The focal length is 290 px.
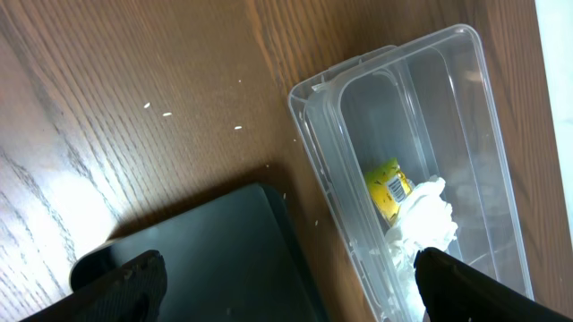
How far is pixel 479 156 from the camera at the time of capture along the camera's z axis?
30.1 centimetres

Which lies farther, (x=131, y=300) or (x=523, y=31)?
(x=523, y=31)

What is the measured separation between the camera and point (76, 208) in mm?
263

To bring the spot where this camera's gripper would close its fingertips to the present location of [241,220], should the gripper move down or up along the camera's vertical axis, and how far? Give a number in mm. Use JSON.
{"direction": "down", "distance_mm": 27}

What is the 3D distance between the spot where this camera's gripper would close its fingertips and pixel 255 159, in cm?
21.1

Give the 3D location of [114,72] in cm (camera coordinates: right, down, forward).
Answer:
(-15.4, -7.9, 25.5)

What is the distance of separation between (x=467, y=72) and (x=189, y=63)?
10.83 inches

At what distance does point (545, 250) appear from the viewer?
44.5cm

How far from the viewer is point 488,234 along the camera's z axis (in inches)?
12.49

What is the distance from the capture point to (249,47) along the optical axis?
0.283 m

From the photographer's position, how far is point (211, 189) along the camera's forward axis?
0.962 ft

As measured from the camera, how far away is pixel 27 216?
0.254m

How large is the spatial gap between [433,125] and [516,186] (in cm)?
18.6

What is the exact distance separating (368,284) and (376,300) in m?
0.025

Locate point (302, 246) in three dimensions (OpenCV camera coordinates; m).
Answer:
(0.015, 0.096, 0.329)

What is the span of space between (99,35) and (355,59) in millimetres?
244

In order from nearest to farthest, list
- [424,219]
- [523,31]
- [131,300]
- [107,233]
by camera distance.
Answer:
[131,300], [107,233], [424,219], [523,31]

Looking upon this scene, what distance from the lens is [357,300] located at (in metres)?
0.362

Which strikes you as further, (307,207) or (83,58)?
(307,207)

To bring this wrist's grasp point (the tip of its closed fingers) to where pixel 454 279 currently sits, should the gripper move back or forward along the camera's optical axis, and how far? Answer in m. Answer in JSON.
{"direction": "back", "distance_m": 0.021}

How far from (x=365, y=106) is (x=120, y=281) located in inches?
11.61

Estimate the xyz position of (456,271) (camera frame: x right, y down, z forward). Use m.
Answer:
(0.044, 0.029, 0.075)

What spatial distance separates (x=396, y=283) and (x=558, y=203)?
355 millimetres

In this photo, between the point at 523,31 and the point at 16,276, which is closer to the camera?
the point at 16,276

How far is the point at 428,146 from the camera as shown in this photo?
348 millimetres

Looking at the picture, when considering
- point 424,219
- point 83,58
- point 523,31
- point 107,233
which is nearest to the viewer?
point 83,58

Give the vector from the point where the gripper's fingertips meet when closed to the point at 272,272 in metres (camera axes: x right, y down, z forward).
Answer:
(-0.017, 0.089, 0.227)
